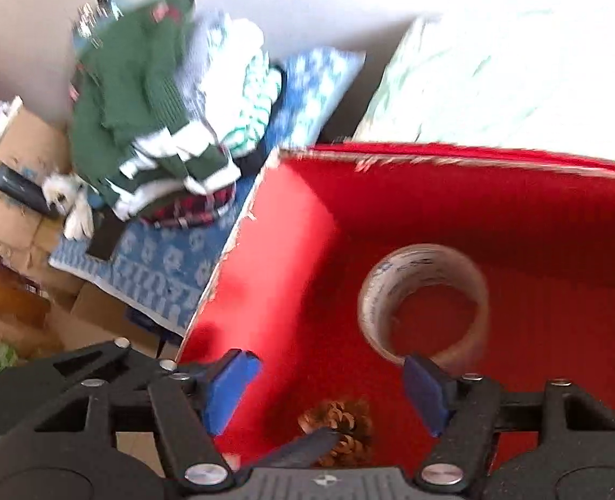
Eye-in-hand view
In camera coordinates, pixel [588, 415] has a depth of 67 mm.
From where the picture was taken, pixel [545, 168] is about 163 mm away.
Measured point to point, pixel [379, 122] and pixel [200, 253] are 253 mm apart.
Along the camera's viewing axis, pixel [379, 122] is 408 mm out.
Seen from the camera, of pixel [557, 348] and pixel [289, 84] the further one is pixel [289, 84].
